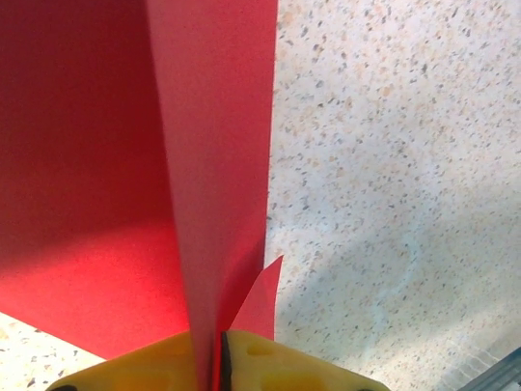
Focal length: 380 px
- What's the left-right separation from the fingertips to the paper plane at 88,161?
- left by 3.3 cm
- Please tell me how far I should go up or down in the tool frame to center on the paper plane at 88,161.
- up by 4.0 cm
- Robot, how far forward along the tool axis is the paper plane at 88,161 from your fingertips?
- 2.3 cm
